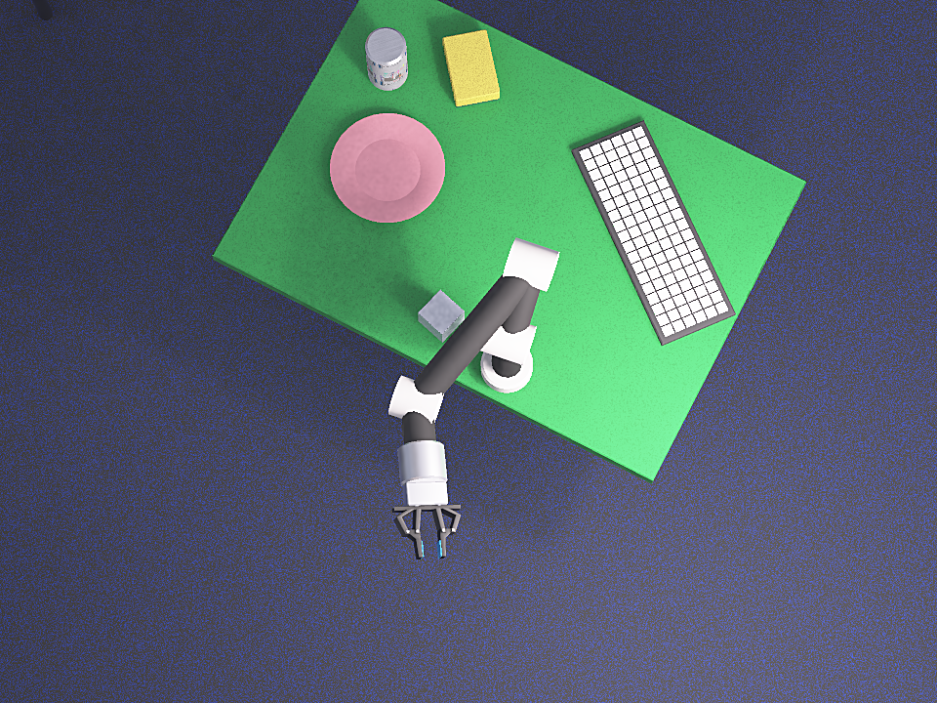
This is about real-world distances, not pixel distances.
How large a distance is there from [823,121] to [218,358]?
1.27m

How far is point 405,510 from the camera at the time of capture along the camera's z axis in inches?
137.94

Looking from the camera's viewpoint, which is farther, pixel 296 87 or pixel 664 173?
pixel 296 87

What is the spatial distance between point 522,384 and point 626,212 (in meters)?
0.34

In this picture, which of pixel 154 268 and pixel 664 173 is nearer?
pixel 664 173

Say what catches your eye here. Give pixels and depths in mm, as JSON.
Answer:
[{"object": "block", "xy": [441, 315], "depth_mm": 3719}, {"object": "plate", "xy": [387, 168], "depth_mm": 3830}]

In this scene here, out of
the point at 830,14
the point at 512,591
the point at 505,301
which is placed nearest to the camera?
the point at 505,301

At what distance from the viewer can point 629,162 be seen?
3820mm

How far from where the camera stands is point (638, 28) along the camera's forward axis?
15.312ft

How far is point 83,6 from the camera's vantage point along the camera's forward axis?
15.346 ft

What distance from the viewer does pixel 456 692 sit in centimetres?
434.3

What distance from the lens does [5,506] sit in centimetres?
442.9

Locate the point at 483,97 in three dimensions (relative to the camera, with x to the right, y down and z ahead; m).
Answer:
(0.025, -0.416, 3.835)

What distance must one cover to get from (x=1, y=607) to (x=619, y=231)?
4.693ft

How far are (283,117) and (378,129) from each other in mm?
815

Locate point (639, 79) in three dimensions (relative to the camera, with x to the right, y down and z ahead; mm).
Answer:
(339, -538, 4641)

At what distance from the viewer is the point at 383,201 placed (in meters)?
3.82

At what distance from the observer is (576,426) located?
12.234ft
